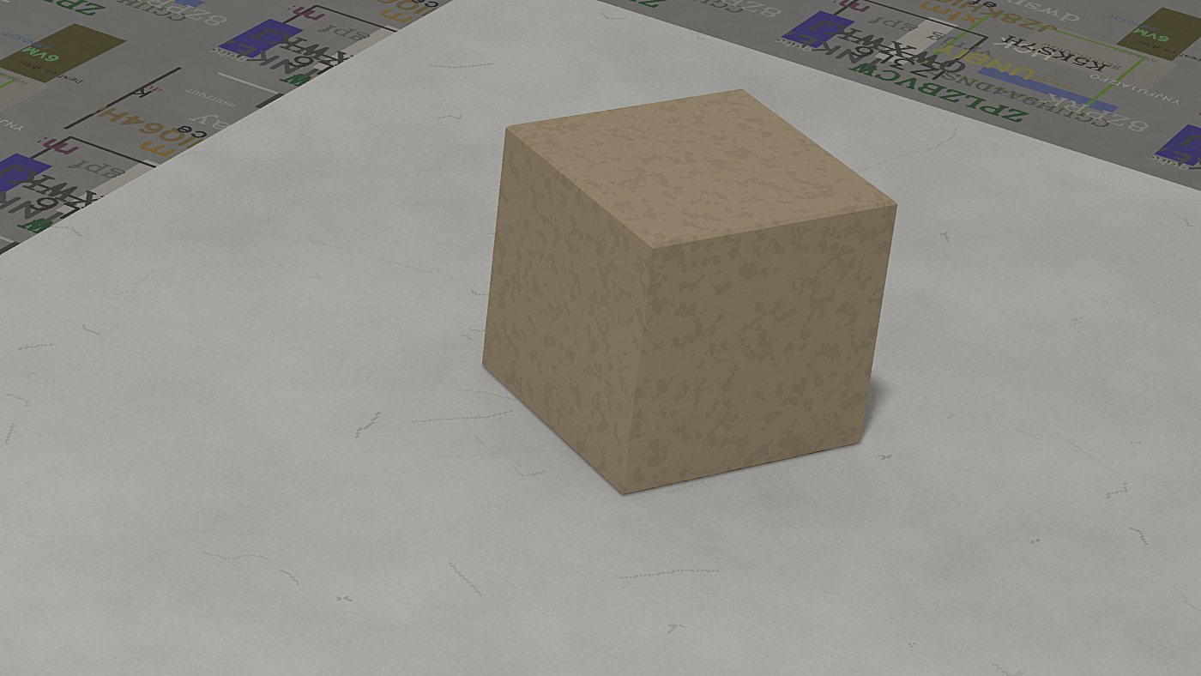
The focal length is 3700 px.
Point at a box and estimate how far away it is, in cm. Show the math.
Location: (685, 287)
Edge pixels: (491, 272), (880, 311)
Size in the image = √((880 - 491)² + (311 - 272)²) = 391 px
Actual size ≈ 9.1 cm
Distance from the camera = focal length · actual size / size in the image = 3700 · 9.1 / 391 = 86.1 cm
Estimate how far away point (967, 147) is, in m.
1.01
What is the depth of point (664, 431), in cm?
81.8
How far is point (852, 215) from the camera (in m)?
0.82
